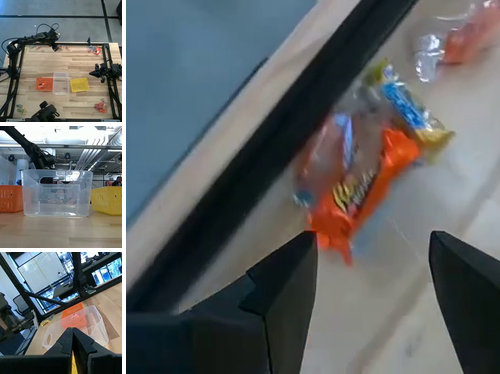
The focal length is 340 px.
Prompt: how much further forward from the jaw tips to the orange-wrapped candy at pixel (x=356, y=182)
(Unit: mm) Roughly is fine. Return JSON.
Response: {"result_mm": 48}

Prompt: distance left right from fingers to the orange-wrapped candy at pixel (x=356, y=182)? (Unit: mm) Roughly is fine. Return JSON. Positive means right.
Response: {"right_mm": -6}

